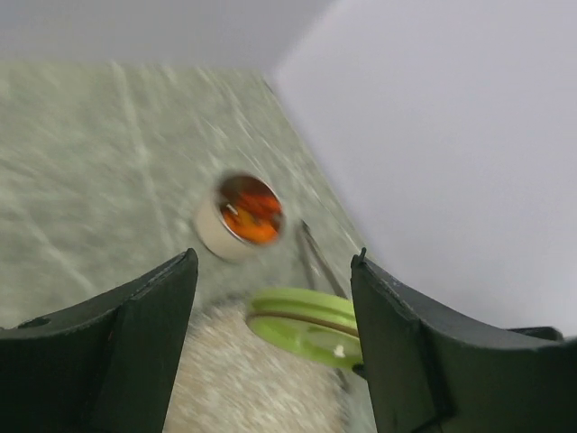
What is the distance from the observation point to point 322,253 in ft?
2.082

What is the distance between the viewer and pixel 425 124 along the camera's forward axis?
0.654 meters

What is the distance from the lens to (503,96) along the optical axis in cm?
57.2

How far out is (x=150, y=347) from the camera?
0.333 ft

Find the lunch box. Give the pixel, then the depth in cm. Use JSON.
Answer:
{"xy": [209, 233], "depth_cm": 45.9}

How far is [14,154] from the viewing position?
1.238 feet

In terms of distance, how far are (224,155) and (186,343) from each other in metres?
0.314

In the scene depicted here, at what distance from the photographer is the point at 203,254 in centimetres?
47.4

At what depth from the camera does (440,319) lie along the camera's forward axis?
8.0 centimetres

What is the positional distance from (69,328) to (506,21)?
2.279 ft

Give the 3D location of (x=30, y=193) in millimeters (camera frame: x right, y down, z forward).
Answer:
(-273, -27, 370)

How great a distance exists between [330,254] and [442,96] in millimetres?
347

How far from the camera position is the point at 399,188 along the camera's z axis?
2.352ft

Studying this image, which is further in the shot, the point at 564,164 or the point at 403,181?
the point at 403,181

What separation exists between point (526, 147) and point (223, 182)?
0.494m

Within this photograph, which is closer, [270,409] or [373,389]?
[373,389]

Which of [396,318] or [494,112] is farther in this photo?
[494,112]

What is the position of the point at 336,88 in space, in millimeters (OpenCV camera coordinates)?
(104, -272, 739)
